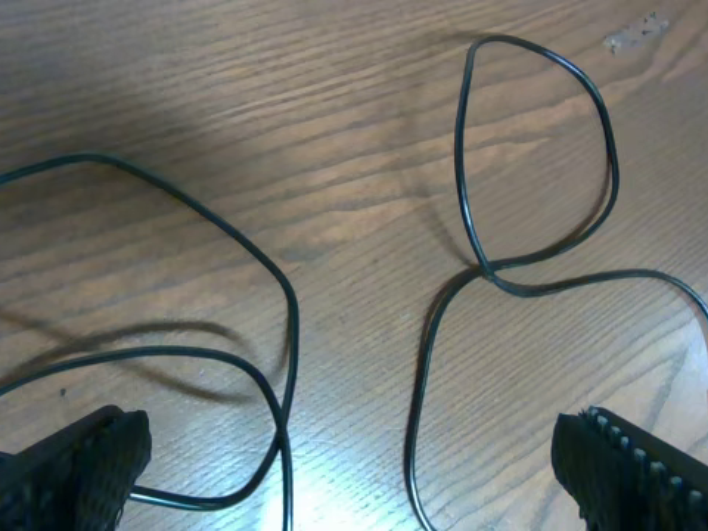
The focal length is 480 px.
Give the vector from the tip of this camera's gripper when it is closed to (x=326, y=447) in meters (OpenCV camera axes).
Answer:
(-0.014, 0.060, 0.152)

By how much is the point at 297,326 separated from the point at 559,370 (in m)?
0.173

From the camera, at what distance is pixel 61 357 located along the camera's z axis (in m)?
0.215

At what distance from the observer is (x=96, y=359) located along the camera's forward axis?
0.218 m

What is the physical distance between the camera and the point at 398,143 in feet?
0.958

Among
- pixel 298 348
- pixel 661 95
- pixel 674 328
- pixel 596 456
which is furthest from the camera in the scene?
pixel 661 95

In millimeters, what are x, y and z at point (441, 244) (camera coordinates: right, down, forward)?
(53, -13, 290)

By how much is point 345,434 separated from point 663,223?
0.287 m

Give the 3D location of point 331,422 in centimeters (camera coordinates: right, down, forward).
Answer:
(-1.2, 8.2, 25.0)

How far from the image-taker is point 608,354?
12.59 inches

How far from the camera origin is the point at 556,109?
341 millimetres

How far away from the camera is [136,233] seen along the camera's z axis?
23.4 centimetres

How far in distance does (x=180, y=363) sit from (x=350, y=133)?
0.158m

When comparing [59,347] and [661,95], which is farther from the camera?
[661,95]

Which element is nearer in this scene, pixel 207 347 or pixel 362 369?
pixel 207 347

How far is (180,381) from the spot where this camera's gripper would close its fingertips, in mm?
159

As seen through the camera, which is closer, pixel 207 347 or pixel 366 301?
pixel 207 347

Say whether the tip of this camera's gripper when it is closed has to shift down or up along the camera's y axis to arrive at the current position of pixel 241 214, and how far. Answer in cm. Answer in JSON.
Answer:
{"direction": "up", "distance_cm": 6.1}

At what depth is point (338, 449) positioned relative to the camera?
249 millimetres

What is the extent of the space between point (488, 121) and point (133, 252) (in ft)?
0.763

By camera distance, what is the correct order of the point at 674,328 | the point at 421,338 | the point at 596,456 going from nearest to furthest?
the point at 596,456, the point at 421,338, the point at 674,328

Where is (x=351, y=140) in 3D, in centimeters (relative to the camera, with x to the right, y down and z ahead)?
(-0.1, -7.3, 28.2)

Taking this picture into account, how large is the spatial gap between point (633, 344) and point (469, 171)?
167mm

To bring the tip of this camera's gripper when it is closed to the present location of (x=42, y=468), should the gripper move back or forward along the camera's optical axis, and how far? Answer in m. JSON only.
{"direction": "back", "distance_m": 0.023}

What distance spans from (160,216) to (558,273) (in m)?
0.247

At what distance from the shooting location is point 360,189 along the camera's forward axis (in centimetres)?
27.8

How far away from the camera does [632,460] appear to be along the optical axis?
8.0 centimetres
